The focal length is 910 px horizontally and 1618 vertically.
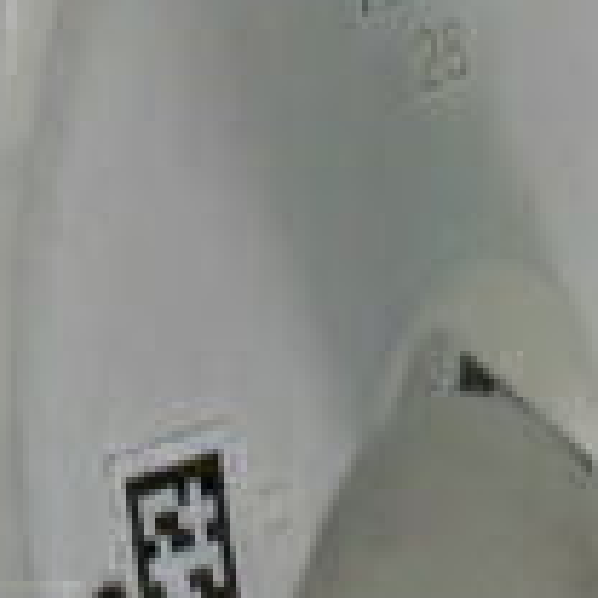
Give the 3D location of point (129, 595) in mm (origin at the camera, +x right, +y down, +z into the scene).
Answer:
(-33, 33, 189)

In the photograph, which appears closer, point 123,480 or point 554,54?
point 554,54

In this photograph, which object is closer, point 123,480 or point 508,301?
point 508,301

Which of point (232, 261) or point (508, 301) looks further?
point (232, 261)

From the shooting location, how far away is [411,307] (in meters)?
0.167

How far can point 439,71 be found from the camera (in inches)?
6.40

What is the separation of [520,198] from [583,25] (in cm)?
2.1

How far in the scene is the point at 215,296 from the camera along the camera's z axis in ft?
0.584

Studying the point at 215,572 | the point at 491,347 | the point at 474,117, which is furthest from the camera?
the point at 215,572

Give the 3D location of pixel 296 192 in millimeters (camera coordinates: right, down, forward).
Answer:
(-1, -11, 172)

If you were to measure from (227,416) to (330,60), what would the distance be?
4.4 cm

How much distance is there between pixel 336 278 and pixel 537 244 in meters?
0.038

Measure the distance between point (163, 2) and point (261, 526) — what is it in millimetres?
59

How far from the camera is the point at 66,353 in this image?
18.7 centimetres

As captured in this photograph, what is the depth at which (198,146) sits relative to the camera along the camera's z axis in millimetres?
176

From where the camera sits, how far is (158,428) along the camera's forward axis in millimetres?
184

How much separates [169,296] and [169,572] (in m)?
0.031

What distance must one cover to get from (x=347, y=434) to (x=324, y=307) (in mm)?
14

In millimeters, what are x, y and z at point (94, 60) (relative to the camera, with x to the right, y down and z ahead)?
(-38, -26, 179)

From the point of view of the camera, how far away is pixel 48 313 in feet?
0.615

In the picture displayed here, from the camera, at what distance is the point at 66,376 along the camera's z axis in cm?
18.8

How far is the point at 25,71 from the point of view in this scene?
17.7 cm

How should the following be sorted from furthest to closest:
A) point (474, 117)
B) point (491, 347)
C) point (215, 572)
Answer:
1. point (215, 572)
2. point (474, 117)
3. point (491, 347)
